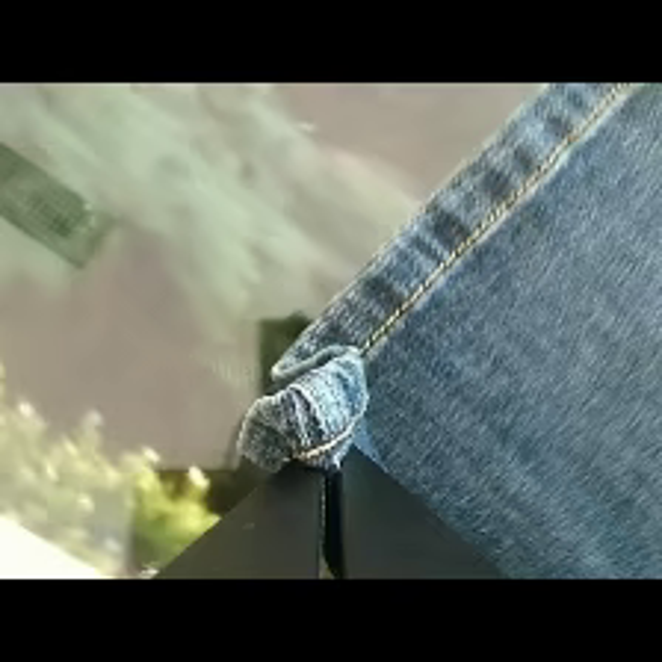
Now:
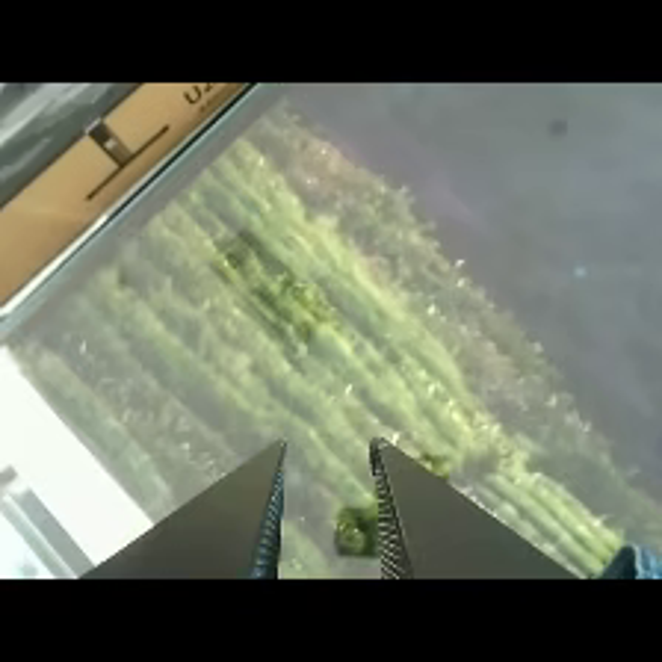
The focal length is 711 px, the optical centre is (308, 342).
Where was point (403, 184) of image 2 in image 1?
out of view
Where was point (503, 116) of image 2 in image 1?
out of view
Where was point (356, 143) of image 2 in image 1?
out of view
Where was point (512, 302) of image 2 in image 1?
out of view
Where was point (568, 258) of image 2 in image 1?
out of view
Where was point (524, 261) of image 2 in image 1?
out of view
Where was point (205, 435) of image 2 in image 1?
out of view
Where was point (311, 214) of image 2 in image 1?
out of view
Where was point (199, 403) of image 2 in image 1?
out of view
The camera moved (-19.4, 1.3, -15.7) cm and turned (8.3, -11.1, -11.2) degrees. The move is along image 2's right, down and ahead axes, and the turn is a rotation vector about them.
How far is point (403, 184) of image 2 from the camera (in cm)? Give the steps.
Match in image 1: out of view, so can't triangulate
Estimated depth ≈ 40.5 cm
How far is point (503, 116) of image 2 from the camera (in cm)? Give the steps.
Match in image 1: out of view, so can't triangulate
Estimated depth ≈ 40.1 cm
